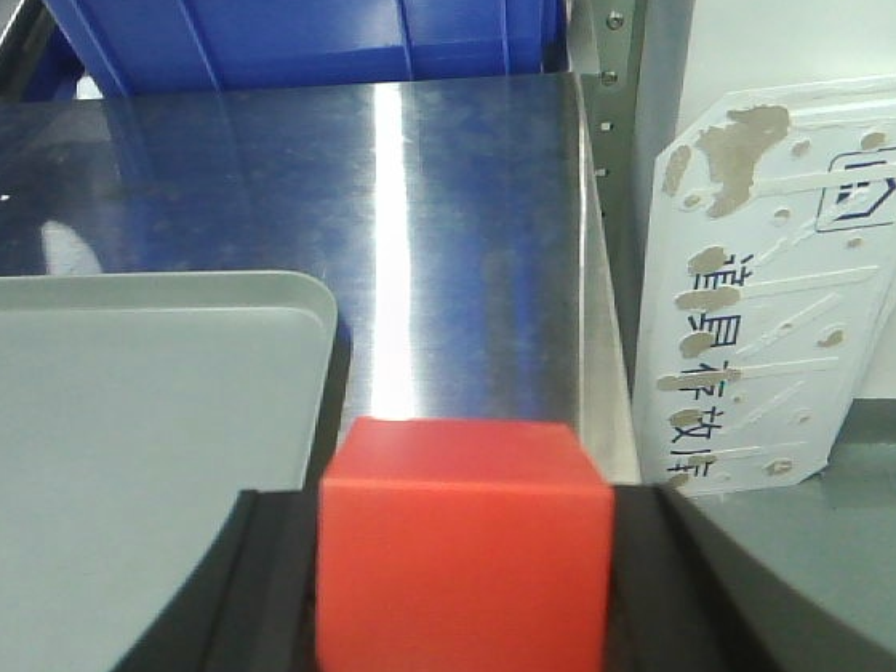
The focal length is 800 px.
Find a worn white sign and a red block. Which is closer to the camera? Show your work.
Worn white sign: pixel (775, 276), depth ≈ 89.5 cm
Red block: pixel (463, 584), depth ≈ 8.7 cm
Compare the depths: 8.7 < 89.5
Closer to the camera: red block
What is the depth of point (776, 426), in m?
1.081
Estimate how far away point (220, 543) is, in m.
0.098
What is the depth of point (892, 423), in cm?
113.9
